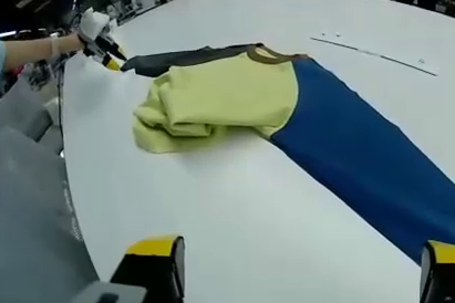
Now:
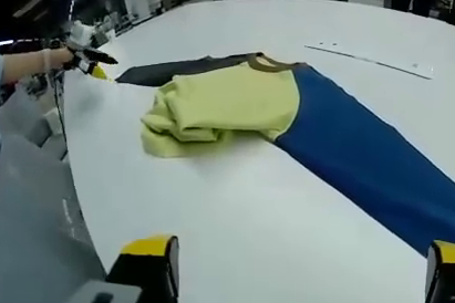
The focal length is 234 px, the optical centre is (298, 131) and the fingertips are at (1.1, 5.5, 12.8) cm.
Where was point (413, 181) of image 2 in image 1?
[414, 185]
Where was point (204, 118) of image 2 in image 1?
[197, 113]
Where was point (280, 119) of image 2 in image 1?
[276, 115]
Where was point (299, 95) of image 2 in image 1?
[298, 89]
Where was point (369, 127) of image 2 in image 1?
[370, 125]
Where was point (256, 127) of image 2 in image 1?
[250, 123]
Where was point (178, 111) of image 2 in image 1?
[170, 104]
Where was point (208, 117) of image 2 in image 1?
[201, 111]
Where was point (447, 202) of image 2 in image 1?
[451, 209]
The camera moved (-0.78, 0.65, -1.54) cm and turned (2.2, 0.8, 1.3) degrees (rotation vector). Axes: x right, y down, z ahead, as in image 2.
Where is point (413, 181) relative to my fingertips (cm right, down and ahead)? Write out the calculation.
Match in image 1: (414, 185)
Lens distortion: large, but it has little effect on this depth
Without the rotation = (414, 185) rotated by (-2.2, -0.8, -1.3) degrees = (412, 192)
Shift in y = 192 − 181 = 11 px
Pixels from centre = 192 − 131 = 61 px
Depth = (focal length × move down − pixels from centre × move ahead) ÷ shift = (234 × 0.65 − 61 × (-1.54)) ÷ 11 = (152.1 − (-93.94)) ÷ 11 = 246.04 ÷ 11 = 22.4 cm
Right of the camera ≈ 12.3 cm
Down from the camera ≈ 5.4 cm
Offset = (right, down, depth) − fingertips = (12.3, 5.4, 22.4) − (1.1, 5.5, 12.8) = (11.2, -0.1, 9.6) cm
Between the fingers? no
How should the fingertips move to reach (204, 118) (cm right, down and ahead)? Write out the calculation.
Match in image 1: (197, 113)
Lens distortion: too large to triangulate
Depth by eye ≈ 26.5 cm
Right of the camera ≈ -11.4 cm
Down from the camera ≈ -1.5 cm
Offset = (right, down, depth) − fingertips = (-11.4, -1.5, 26.5) − (1.1, 5.5, 12.8) = (-12.5, -7.0, 13.7) cm
Between the fingers? no
